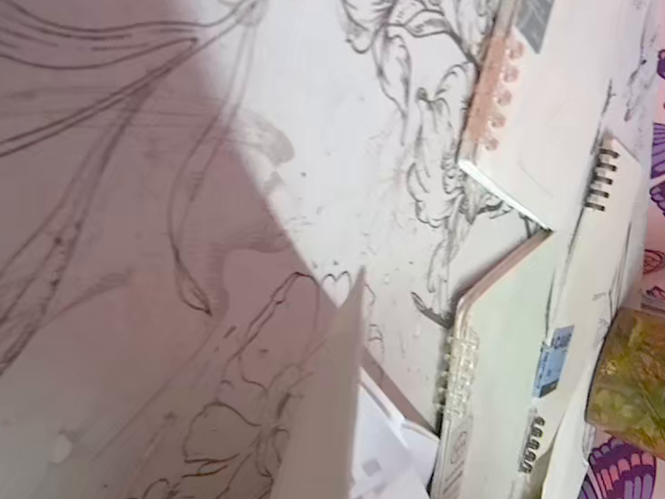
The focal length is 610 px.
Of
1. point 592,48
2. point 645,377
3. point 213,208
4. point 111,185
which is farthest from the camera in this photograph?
point 645,377

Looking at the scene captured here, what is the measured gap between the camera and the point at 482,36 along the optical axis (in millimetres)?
255

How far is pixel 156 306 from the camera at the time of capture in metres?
0.149

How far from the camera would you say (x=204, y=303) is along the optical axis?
161mm

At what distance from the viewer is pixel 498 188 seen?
0.286m

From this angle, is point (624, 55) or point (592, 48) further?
point (624, 55)

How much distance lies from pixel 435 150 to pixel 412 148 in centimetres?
1.9

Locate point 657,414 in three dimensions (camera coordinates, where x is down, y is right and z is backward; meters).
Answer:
(0.174, 0.365, -0.685)

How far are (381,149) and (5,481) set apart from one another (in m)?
0.143

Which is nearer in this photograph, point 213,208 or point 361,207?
point 213,208

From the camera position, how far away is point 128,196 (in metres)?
0.135

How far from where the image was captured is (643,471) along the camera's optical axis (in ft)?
2.781

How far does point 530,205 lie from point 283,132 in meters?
0.203

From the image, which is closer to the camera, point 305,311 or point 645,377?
point 305,311

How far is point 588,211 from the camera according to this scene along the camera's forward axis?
0.464 meters

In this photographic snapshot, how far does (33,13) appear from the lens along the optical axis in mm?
109

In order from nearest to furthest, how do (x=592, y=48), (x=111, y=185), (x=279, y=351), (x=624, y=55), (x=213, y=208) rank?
1. (x=111, y=185)
2. (x=213, y=208)
3. (x=279, y=351)
4. (x=592, y=48)
5. (x=624, y=55)

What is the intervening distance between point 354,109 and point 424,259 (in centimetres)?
8.8

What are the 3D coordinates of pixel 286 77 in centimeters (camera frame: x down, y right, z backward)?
(-4.3, -1.3, -16.6)

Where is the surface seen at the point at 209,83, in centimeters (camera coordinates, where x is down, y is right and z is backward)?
(-3.7, -2.9, -14.5)

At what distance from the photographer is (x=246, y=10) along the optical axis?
0.489 feet

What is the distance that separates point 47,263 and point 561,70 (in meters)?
0.281

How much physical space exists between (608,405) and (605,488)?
0.687ft
